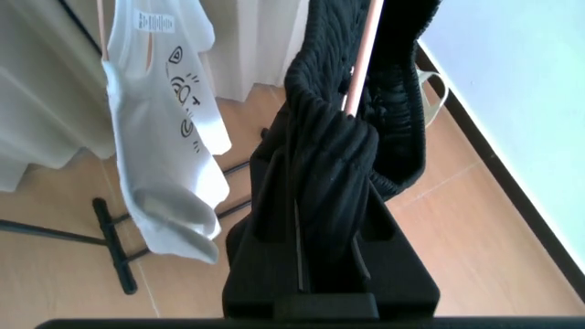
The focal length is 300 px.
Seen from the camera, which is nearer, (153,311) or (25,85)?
(25,85)

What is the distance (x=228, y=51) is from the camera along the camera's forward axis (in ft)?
3.62

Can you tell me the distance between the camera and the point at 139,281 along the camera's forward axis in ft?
3.90

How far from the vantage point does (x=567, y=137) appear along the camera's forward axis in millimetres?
1137

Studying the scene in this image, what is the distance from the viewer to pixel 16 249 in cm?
119.4

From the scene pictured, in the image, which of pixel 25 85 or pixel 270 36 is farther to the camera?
pixel 270 36

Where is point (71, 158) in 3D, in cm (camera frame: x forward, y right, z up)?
(131.1, -97.4, 2.3)

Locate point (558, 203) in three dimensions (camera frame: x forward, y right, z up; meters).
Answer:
(1.290, 1.178, -0.175)

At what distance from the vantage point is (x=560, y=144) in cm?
116.9

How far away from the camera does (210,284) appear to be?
3.956 feet

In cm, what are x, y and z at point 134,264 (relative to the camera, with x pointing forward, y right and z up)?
(121.3, -64.0, -41.6)

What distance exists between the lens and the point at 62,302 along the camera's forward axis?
1142 millimetres

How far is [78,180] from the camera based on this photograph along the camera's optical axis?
50.56 inches

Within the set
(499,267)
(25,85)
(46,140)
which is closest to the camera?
(25,85)

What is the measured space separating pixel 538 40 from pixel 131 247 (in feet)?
5.89

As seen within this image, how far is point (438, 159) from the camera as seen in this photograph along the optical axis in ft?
4.99

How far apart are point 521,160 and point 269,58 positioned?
1.23 metres

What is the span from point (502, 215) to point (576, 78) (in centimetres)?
70.1

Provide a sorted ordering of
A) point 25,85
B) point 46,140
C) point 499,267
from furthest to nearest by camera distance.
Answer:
point 499,267 > point 46,140 > point 25,85

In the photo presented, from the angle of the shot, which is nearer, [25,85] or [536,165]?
[25,85]

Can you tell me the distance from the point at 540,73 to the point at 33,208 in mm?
2113

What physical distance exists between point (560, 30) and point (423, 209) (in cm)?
84.8

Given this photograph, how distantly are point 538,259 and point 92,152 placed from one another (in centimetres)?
208.7
